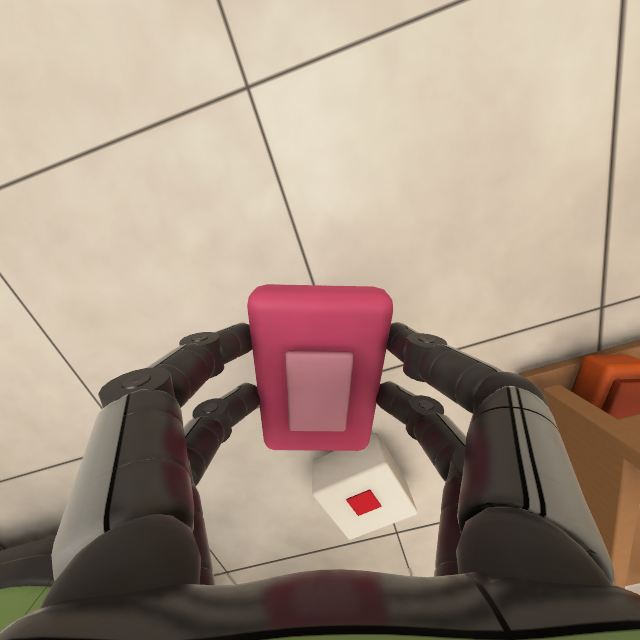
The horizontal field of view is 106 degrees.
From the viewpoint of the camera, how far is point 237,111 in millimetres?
204

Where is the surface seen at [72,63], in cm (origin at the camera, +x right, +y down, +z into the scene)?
(-19.8, -20.6, 19.2)

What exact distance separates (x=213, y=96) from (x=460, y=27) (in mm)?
206

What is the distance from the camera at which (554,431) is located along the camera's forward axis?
55 millimetres

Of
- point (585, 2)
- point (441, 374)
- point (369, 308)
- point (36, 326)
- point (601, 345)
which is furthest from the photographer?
point (601, 345)

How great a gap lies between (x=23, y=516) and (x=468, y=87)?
0.766m

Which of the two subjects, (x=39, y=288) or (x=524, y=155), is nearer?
(x=524, y=155)

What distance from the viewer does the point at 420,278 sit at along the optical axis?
0.254m

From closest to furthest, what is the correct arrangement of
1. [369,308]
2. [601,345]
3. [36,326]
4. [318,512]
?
[369,308] < [36,326] < [601,345] < [318,512]

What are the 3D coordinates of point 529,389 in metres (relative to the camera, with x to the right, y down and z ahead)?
(0.060, 0.020, 0.068)

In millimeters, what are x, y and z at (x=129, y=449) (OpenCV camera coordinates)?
(-38, 26, 48)

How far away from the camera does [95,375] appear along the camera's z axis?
283 millimetres

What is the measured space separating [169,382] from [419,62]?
0.291m

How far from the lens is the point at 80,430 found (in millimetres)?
308

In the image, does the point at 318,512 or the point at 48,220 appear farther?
the point at 318,512

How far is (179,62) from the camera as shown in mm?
193

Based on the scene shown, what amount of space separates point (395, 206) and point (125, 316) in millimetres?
305

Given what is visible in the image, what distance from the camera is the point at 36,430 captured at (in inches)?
12.08

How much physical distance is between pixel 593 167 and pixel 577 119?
0.046 metres

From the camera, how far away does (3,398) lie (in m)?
0.291

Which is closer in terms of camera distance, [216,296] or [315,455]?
[216,296]

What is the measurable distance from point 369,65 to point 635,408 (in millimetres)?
420

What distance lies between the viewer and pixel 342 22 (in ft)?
0.615
